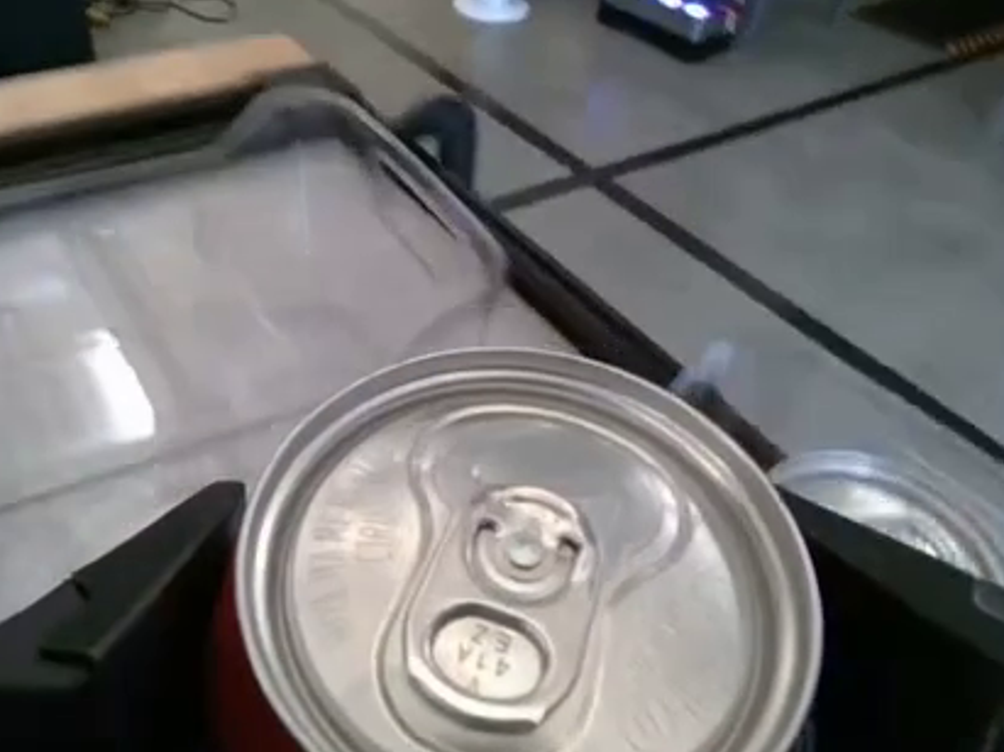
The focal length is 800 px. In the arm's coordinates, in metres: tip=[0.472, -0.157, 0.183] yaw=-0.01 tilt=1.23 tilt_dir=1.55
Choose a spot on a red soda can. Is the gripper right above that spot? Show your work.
Red soda can: pixel (516, 596)
Going straight down, the gripper lands at: (503, 527)
Error right in the image ≈ -0.002 m
Error up in the image ≈ -0.023 m
Image right, in the arm's axes = (cos(yaw), sin(yaw)) = (cos(-0.01), sin(-0.01)) = (1.000, -0.010)
Image up, in the arm's axes = (-sin(yaw), cos(yaw)) = (0.010, 1.000)
Move = error right * image right + error up * image up = -0.002 * (1.000, -0.010) + (-0.023) * (0.010, 1.000) = (-0.002, -0.023) m
Goal = tip + move = (0.472, -0.157) + (-0.002, -0.023) = (0.470, -0.180) m
Length of the move = sqrt((-0.002)^2 + (-0.023)^2) = 0.023 m
Lined up (within 0.02 m)? 0.023 >= 0.02, so no
